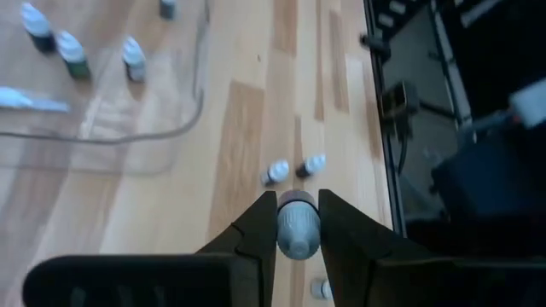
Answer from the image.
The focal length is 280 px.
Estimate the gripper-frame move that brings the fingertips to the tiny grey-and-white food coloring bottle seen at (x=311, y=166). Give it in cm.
3.0 to the right / 6.0 down / 18.8 forward
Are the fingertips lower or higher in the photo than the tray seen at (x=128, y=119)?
Lower.
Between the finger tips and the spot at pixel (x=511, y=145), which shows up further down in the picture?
The finger tips.
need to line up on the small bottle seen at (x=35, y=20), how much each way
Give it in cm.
22.5 to the left / 8.6 up
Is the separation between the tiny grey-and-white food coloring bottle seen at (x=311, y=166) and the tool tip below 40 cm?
Yes.
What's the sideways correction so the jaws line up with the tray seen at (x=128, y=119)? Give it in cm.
16.3 to the left
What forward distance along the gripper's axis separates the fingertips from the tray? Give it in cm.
18.3
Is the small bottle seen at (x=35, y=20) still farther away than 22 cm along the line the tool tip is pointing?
No.
